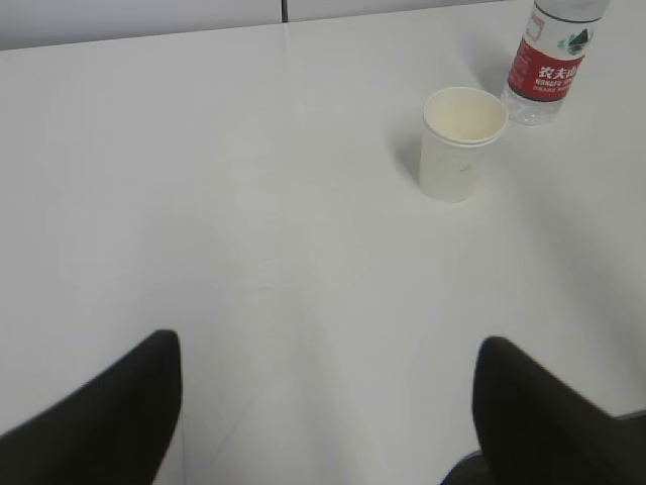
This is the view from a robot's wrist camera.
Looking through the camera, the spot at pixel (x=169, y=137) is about 52 centimetres away.
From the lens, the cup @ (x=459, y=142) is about 40 centimetres away.
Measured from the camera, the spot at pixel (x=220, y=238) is 43 centimetres away.
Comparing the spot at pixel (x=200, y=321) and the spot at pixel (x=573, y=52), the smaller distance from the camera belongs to the spot at pixel (x=200, y=321).
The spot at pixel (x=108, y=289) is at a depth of 40 centimetres.
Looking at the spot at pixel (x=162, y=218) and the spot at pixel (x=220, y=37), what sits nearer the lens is the spot at pixel (x=162, y=218).
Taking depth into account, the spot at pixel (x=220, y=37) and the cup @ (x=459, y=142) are 40 centimetres apart.
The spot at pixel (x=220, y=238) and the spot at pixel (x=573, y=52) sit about 37 centimetres from each other.
